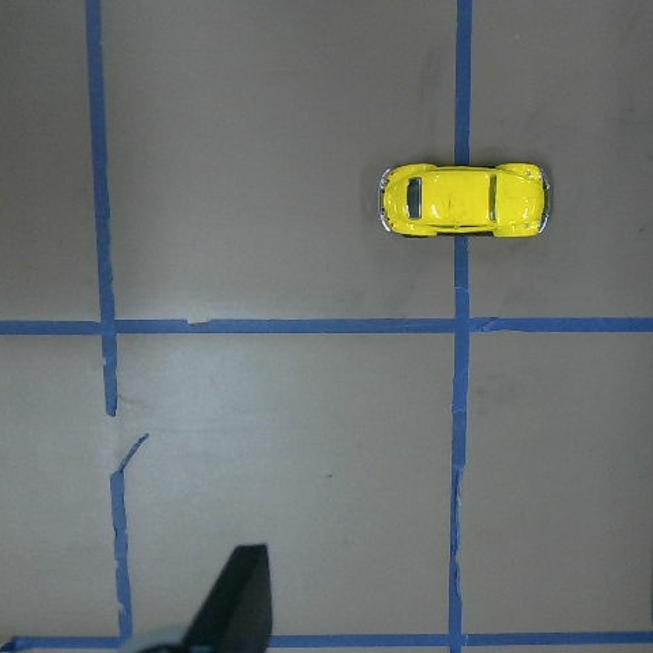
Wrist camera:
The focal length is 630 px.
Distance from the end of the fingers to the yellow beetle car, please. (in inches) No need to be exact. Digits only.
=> 11
